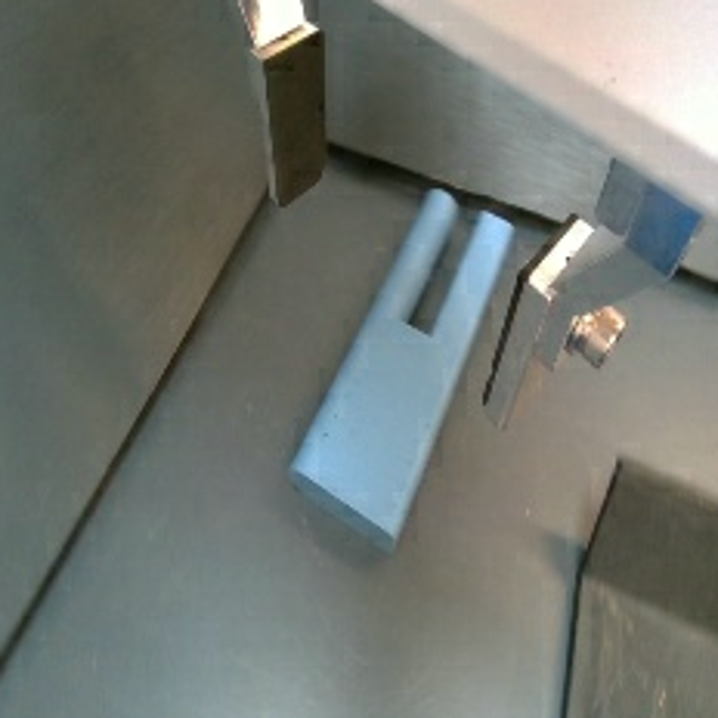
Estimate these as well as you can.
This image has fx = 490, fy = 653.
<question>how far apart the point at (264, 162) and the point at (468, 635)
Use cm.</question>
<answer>22.5 cm</answer>
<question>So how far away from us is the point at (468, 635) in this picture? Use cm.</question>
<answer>19.7 cm</answer>
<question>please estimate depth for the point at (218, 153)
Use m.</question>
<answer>0.273 m</answer>
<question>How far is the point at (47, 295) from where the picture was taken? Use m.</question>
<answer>0.208 m</answer>
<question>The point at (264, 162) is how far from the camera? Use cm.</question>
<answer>29.5 cm</answer>
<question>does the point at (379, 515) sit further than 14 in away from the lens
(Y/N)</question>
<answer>N</answer>
